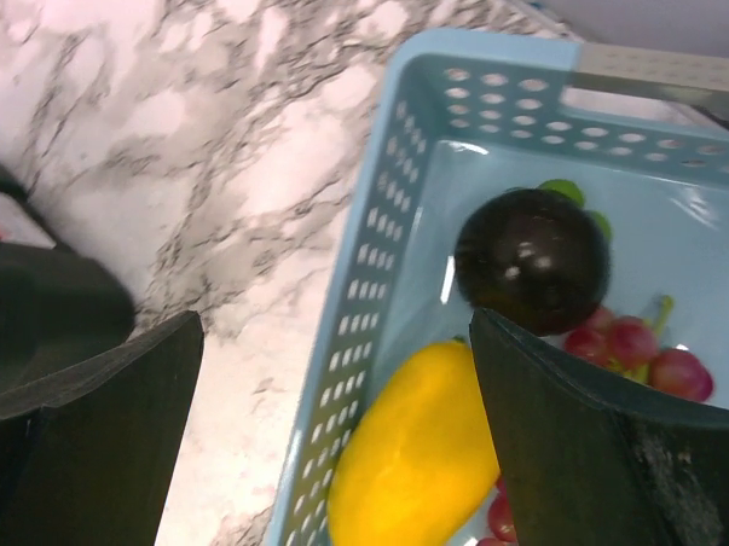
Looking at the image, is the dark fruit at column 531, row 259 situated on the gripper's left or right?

To grasp the dark fruit at column 531, row 259, the jaws have to slide right.

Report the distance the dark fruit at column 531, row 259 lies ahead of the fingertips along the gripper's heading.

Looking down the gripper's axis, the fingertips are behind the dark fruit at column 531, row 259 by 0.031 m.

